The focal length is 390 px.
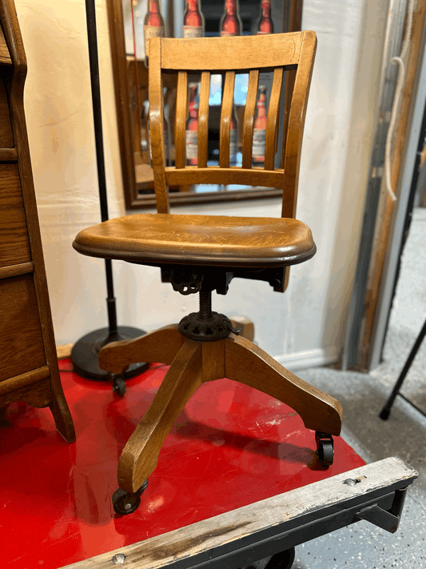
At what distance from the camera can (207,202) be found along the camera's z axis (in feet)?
4.93

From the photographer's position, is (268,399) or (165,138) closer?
(268,399)

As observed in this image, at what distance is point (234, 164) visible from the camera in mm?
1507

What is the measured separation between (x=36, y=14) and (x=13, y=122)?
668mm

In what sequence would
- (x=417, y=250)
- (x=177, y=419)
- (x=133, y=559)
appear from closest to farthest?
1. (x=133, y=559)
2. (x=177, y=419)
3. (x=417, y=250)

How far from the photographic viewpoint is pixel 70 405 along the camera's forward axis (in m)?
1.12

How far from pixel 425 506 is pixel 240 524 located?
0.88 meters

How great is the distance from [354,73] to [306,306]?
982 mm

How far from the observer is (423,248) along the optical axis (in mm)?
2912

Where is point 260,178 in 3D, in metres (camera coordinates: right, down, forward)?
(0.13, -0.29, 1.07)

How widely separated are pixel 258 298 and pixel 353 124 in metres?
0.82

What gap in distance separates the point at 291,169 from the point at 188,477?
2.52 ft

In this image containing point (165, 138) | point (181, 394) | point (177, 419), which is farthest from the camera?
point (165, 138)

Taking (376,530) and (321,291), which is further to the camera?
(321,291)

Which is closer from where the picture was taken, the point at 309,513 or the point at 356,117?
the point at 309,513

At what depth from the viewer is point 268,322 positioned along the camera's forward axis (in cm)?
180

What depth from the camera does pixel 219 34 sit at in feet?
4.43

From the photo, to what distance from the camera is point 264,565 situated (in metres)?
0.92

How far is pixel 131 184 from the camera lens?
4.50 feet

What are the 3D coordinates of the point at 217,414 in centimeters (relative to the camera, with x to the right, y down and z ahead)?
(1, 36, 108)

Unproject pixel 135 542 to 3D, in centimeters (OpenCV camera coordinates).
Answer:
(-14, 47, 70)

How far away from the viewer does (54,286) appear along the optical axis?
141cm

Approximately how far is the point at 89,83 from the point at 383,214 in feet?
4.12
